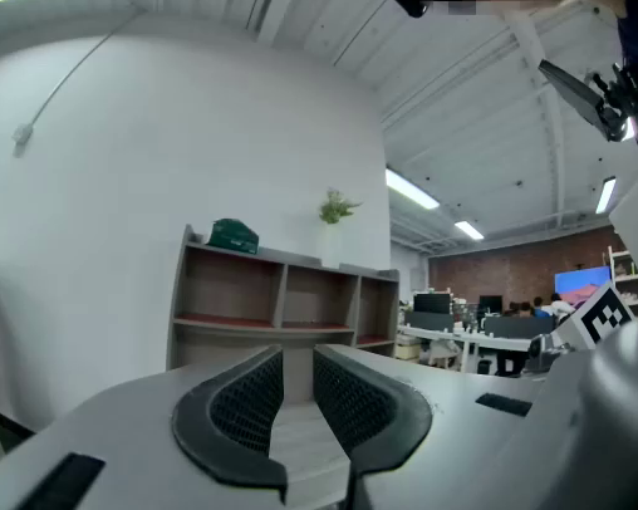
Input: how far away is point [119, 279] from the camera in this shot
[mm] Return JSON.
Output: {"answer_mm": 411}
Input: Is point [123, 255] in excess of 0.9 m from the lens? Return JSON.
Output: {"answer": false}
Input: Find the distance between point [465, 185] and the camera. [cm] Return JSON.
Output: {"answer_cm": 241}
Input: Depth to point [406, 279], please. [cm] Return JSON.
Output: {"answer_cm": 430}
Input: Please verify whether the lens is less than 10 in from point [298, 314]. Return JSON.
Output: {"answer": false}
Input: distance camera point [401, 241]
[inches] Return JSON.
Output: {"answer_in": 162}
